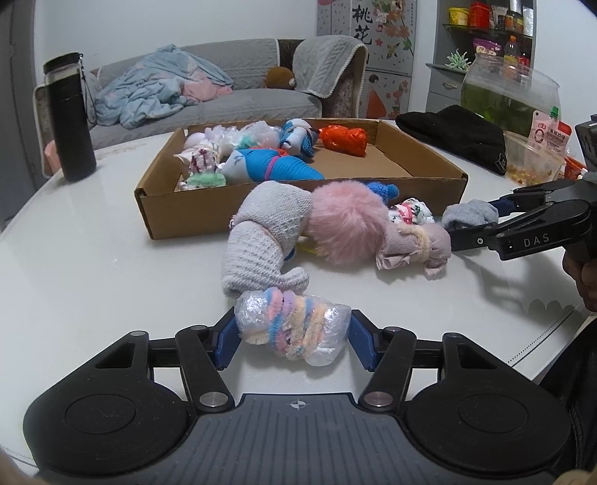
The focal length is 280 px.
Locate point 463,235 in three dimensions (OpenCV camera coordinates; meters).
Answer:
(0.144, -0.015, 0.210)

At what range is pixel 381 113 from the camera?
1.57m

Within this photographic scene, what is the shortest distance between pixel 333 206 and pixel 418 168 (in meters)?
0.21

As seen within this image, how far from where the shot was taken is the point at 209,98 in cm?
126.0

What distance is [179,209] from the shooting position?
0.719ft

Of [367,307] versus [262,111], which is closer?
[367,307]

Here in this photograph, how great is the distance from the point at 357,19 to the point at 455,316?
1679 millimetres

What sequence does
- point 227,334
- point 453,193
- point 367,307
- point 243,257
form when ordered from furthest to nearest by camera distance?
point 453,193 > point 367,307 > point 243,257 > point 227,334

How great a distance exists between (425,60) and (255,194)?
1801mm

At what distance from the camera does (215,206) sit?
0.23 meters

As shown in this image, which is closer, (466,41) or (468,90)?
(468,90)

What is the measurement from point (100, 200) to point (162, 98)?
1063 millimetres

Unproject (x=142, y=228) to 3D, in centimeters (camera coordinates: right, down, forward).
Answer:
(-15.6, -2.4, 25.1)

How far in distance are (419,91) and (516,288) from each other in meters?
1.75

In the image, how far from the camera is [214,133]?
1.158 feet

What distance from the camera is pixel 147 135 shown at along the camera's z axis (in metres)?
1.02

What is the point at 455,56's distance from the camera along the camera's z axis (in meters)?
1.06

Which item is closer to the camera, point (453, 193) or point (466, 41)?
point (453, 193)

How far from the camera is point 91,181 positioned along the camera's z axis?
1.167 ft

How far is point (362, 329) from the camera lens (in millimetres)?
121

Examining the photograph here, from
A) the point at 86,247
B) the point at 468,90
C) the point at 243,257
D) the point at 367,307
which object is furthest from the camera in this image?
the point at 468,90

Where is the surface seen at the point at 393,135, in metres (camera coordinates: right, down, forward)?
(0.147, -0.177, 0.382)

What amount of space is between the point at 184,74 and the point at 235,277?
5.223 feet
